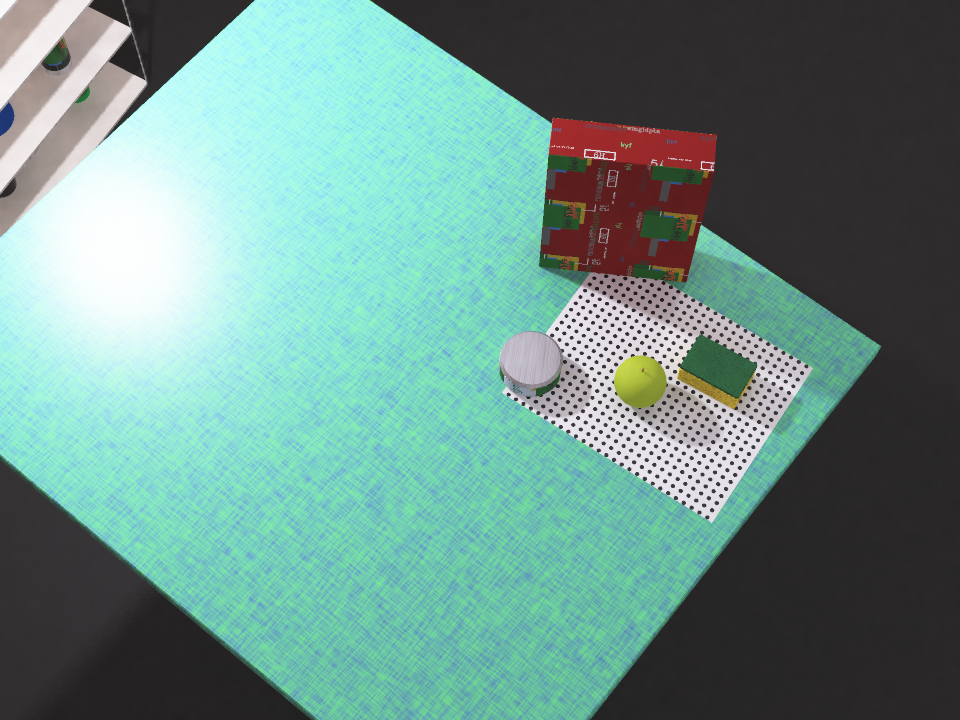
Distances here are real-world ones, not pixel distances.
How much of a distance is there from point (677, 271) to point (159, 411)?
723 mm

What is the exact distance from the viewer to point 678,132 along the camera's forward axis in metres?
2.09

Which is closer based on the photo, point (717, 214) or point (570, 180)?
point (570, 180)

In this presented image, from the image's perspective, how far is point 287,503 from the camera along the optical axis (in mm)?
2185

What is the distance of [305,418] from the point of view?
7.338 feet

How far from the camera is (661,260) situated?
7.485 ft

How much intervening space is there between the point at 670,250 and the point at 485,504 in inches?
16.55

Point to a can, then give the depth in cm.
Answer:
(530, 363), 223.5 cm

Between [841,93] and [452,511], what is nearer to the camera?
[452,511]

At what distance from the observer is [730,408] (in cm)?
224.8

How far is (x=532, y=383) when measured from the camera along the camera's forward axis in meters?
2.22

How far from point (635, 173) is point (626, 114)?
137.3 cm

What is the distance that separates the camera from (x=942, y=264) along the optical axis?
329.2 cm

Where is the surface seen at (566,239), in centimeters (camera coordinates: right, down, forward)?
(11.6, -16.1, 226.1)

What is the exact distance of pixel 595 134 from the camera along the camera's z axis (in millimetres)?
2091

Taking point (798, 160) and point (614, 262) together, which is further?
point (798, 160)

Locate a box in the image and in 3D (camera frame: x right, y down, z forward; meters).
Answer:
(625, 199), at (0.185, -0.204, 2.151)

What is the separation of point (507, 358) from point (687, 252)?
28.0cm

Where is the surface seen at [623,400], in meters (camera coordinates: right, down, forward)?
(0.189, 0.053, 2.221)
